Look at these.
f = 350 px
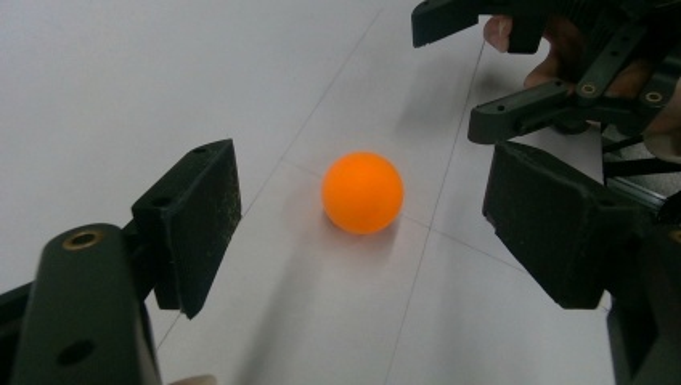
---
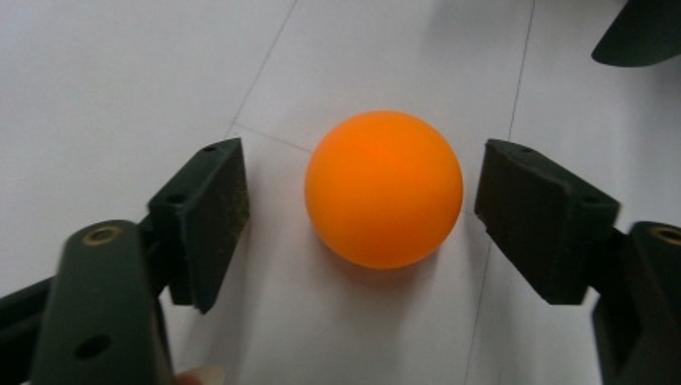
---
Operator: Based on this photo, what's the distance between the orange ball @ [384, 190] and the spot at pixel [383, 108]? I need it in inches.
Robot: 2.3 inches
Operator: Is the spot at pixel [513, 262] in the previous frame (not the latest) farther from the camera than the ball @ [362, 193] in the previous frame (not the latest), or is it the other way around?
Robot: the spot at pixel [513, 262] in the previous frame (not the latest)
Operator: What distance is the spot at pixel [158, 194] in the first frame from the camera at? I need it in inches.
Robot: 3.0 inches
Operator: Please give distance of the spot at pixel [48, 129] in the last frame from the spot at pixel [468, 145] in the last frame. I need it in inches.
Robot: 5.3 inches
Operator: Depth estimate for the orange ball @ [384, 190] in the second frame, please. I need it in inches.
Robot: 2.9 inches
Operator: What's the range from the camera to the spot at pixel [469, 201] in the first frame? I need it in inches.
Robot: 8.4 inches
